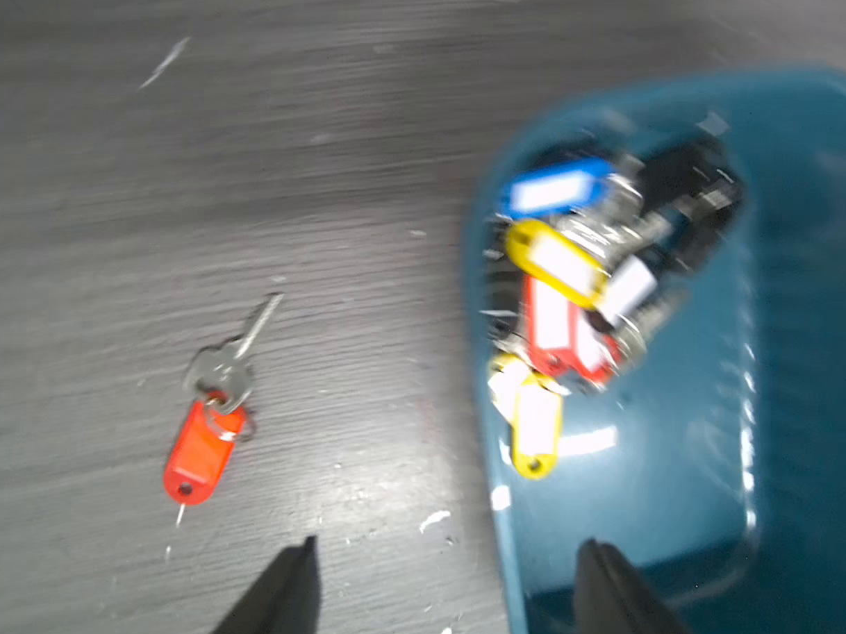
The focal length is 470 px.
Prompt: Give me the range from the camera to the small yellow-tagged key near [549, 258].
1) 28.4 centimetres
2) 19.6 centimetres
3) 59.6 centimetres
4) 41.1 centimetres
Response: 2

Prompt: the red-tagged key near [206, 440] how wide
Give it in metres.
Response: 0.022 metres

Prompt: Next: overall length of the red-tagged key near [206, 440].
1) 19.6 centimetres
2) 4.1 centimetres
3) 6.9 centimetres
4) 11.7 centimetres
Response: 2

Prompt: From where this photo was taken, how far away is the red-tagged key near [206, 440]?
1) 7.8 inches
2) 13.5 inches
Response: 1

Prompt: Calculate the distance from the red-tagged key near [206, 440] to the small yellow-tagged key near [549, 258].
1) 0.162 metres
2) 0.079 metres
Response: 1

